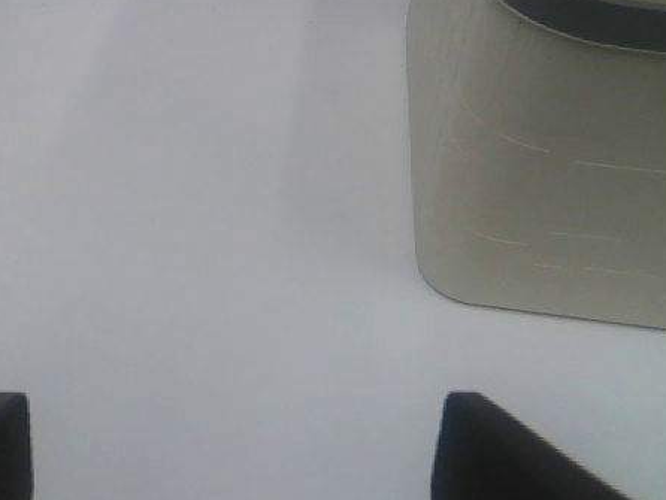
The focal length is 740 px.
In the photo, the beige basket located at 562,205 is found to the right of the gripper.
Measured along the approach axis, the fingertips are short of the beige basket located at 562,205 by 244 mm.
